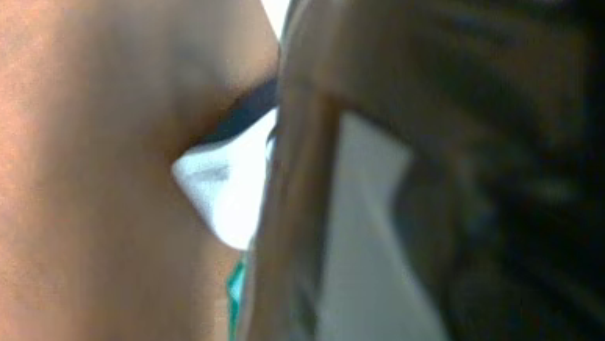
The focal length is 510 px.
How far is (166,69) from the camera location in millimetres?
351

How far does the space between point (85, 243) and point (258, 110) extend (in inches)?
5.49

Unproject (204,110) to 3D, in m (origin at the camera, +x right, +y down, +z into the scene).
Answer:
(-0.072, -0.045, 0.376)

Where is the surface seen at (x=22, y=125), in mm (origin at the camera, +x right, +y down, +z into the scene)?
(-151, -24, 282)

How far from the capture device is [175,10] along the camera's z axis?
1.165ft

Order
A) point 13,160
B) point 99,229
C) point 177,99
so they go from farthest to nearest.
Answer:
1. point 177,99
2. point 99,229
3. point 13,160

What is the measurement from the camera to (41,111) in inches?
11.39

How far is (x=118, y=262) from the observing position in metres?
0.327

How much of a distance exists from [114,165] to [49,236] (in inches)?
2.19

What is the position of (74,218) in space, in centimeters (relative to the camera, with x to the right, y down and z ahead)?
(-13.2, 2.7, 30.5)

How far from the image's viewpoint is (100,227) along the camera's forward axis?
31.8 cm

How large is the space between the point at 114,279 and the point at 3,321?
0.063 m

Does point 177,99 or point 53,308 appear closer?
point 53,308

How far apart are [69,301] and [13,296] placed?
31 mm

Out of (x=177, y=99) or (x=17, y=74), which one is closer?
(x=17, y=74)

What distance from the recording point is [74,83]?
0.992 ft

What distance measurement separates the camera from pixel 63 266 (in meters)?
0.301

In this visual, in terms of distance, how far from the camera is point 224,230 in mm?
369

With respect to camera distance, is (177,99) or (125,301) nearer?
(125,301)

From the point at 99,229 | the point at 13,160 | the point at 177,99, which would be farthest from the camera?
the point at 177,99

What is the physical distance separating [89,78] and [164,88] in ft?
0.173

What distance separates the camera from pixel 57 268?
0.299 metres

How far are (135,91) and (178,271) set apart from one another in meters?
0.127
